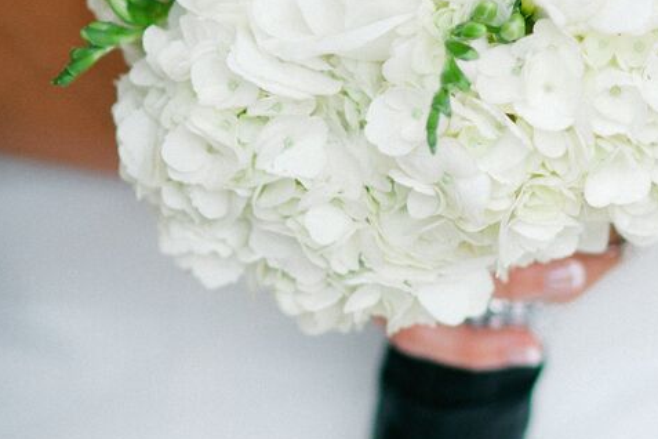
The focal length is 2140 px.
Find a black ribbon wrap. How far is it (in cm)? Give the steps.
Pixel: (451, 421)
Endpoints: (375, 412), (524, 432)
Span in pixels = sqrt((524 - 375)**2 + (432 - 412)**2) = 150 px
Real span ~ 5.7 cm
Depth = focal length * real span / span in pixels = 2140 * 5.7 / 150 = 81.3 cm
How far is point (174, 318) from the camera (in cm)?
87.2
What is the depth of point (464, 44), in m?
0.61
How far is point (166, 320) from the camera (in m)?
0.87
